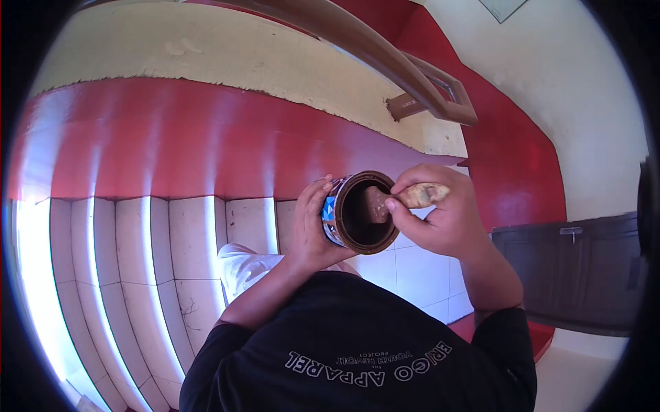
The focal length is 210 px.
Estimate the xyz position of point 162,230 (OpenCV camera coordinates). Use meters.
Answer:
(-0.860, 0.102, 0.826)

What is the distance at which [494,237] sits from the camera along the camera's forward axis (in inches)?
63.30

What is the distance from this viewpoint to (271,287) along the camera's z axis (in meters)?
0.32

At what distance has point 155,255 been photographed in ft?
2.38

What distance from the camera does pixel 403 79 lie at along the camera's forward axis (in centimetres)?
32.3

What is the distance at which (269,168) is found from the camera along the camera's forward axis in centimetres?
115.3

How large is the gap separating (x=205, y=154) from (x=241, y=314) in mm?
868

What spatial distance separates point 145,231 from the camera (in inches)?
27.91

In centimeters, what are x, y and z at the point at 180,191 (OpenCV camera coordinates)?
(-79.8, -9.7, 91.1)

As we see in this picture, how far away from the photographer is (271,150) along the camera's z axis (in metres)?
1.10

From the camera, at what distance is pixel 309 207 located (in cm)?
26.8

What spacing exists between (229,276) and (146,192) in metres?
0.63

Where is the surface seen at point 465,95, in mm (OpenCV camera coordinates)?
(381, -325, 446)

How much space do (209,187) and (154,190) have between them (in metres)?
0.34

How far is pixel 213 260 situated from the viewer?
939mm

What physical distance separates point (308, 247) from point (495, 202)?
7.458 ft

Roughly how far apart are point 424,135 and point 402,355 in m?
0.58

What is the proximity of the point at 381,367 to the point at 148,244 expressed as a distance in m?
1.05

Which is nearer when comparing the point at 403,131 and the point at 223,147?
the point at 403,131
